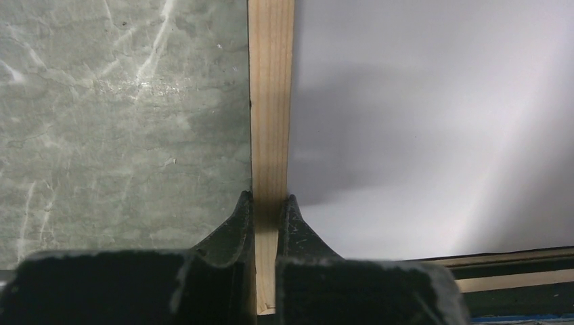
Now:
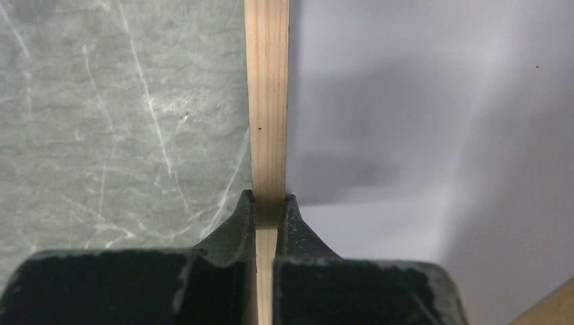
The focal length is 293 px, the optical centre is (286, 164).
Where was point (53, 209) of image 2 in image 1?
out of view
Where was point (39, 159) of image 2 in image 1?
out of view
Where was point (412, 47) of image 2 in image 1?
out of view
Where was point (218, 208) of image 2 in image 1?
[161, 21]
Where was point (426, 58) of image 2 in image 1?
out of view
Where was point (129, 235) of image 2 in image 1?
[16, 76]
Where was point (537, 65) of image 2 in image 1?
out of view
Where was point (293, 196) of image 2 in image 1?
on the gripper
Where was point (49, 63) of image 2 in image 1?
out of view
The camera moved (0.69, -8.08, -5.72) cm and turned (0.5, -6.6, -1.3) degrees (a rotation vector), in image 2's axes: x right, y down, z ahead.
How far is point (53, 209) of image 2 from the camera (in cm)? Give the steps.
Match in image 1: out of view, so can't triangulate
Depth by eye ≈ 17.3 cm
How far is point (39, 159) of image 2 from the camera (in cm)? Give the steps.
Match in image 1: out of view, so can't triangulate
Depth by eye ≈ 15.4 cm
